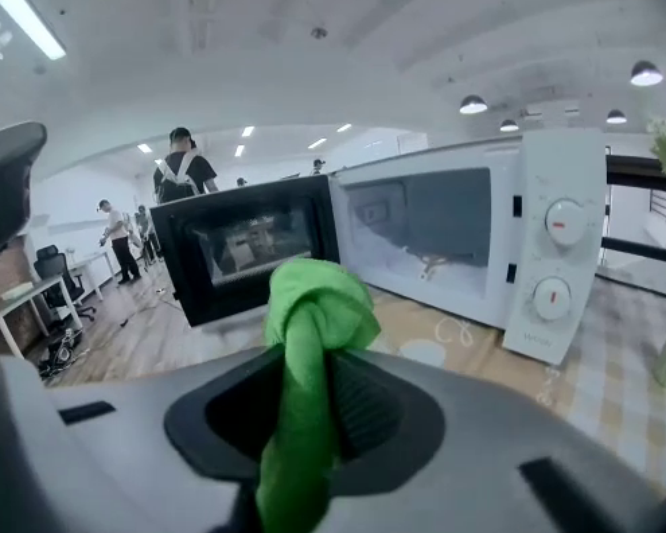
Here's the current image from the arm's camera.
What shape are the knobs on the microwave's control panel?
The knobs are round.
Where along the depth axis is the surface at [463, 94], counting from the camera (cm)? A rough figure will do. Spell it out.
three hundred twenty-five centimetres
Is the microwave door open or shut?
It is open.
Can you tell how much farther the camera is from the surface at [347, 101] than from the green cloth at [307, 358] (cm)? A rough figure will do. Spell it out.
two hundred ninety-three centimetres
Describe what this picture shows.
A gripper holds a bunched green cloth in front of a white microwave on a table with a checked cover, with several people in the room behind.
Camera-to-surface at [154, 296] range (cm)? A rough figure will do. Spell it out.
two hundred twenty-three centimetres
